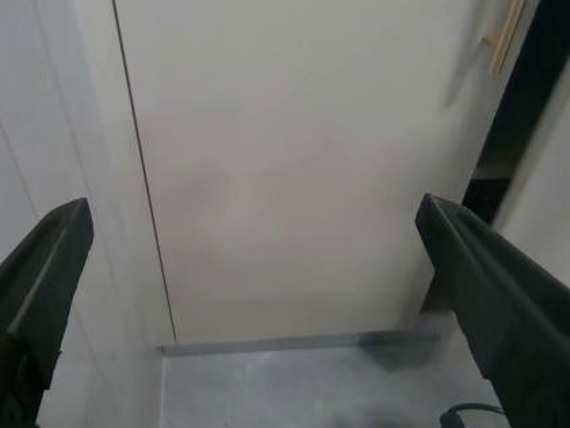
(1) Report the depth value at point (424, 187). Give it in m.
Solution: 0.569
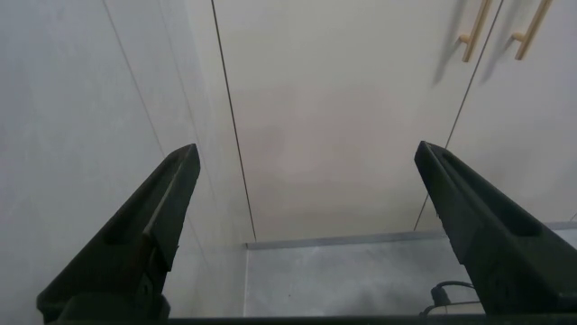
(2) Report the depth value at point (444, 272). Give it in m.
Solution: 0.742
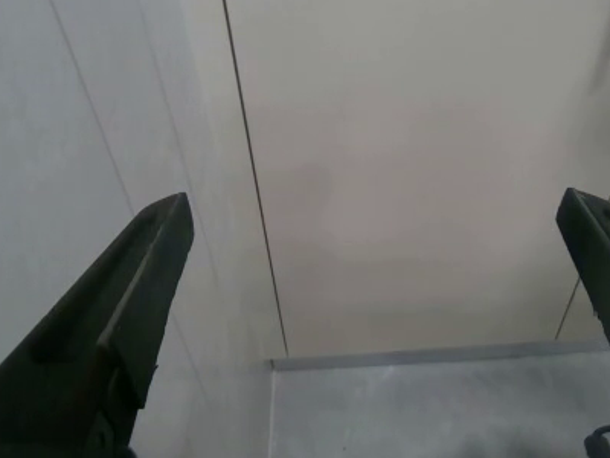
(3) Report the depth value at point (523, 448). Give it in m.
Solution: 0.685
